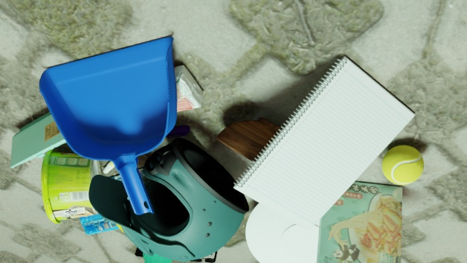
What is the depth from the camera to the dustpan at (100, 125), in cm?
98.3
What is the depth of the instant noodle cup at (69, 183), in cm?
123.2
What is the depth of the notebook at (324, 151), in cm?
95.3
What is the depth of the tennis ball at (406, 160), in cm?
103.2
